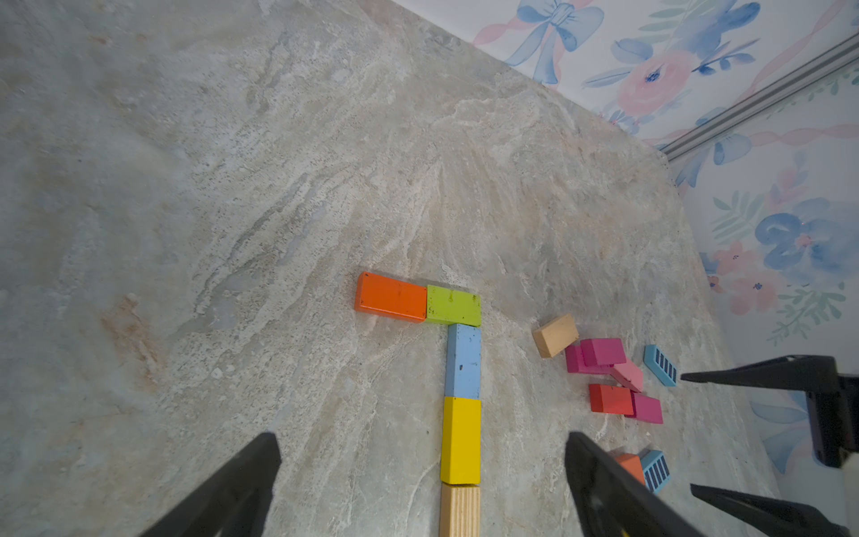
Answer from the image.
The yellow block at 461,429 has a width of 3cm.
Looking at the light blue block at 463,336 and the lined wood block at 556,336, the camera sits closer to the light blue block.
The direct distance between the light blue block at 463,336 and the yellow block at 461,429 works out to 7cm.
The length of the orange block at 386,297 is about 6cm.
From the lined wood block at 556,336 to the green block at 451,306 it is 14cm.
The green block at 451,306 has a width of 3cm.
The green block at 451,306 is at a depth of 28cm.
